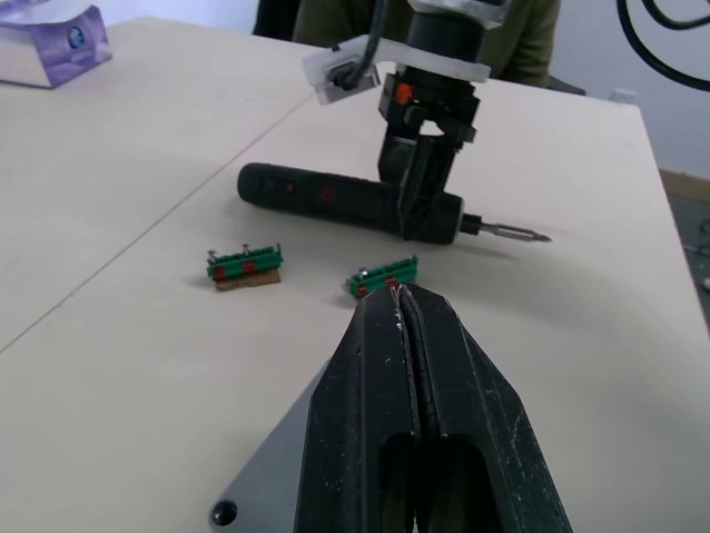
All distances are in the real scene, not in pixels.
- What's the distance between pixel 647,146 and pixel 176,197? Tell me briefly.
- Just about 53.1 cm.
- Need to know if pixel 292,171 is further from the camera than pixel 387,377. True or false?
- true
- Distance of pixel 622,119 from the lens? Tell me briefly.
- Roughly 57.8 cm from the viewpoint.
- Estimate the camera's range to pixel 176,197. Tell me briefly.
- The depth is 35.6 cm.
- Tell me if pixel 647,146 is beyond 20 cm from the camera. True or false?
- true
- I'm wondering how far pixel 638,167 is from pixel 387,377. Tell me briefly.
- roughly 52.4 cm
- Is pixel 455,141 or is pixel 638,167 the farther one from the camera? Tell me briefly.
- Pixel 638,167, it's more distant.
- What is the direct line distance between pixel 292,171 and pixel 455,141? Tell me briefly.
- Around 12.4 cm.
